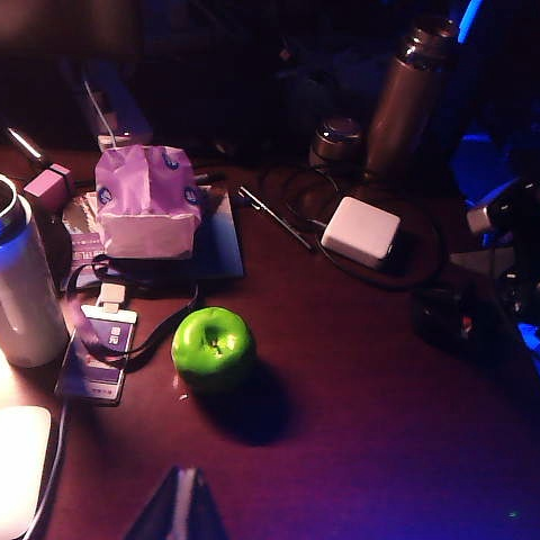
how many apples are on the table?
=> there's just one apple.
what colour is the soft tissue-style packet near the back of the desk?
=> light purple and white
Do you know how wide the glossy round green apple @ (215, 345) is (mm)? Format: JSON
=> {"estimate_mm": 76}
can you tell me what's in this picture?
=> a dimly lit dark wooden desk with a green apple, a purple packet, a badge on a lanyard, a pen, a white power adapter with a cable, and some bottles.
